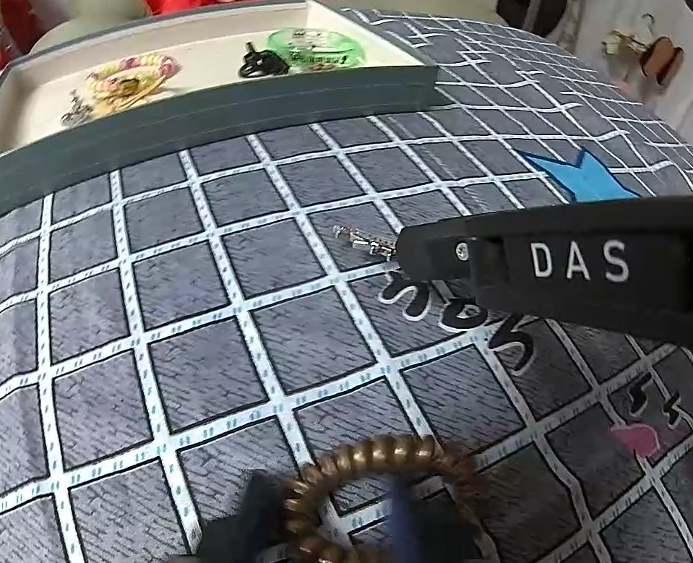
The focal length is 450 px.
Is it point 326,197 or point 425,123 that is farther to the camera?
point 425,123

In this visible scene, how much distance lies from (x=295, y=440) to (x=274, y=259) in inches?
3.07

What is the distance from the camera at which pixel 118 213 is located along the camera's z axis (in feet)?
0.63

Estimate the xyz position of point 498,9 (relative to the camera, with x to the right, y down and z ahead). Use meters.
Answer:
(0.598, -1.116, 1.469)

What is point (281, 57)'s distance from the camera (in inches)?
12.20

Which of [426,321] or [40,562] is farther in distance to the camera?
[426,321]

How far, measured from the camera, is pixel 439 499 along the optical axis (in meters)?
0.12

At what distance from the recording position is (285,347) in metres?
0.15

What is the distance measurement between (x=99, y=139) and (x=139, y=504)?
179 millimetres

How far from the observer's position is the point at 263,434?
13.0 centimetres

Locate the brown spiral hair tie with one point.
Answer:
(381, 512)

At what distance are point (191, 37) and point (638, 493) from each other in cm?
45.7

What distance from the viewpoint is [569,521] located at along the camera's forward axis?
0.393ft

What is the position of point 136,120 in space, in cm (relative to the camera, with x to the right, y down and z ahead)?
(-10.4, -8.7, 20.2)

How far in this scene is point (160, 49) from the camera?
0.35 m

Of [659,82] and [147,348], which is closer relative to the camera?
[147,348]

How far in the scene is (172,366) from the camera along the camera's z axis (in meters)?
0.14

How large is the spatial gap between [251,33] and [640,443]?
43.6 centimetres
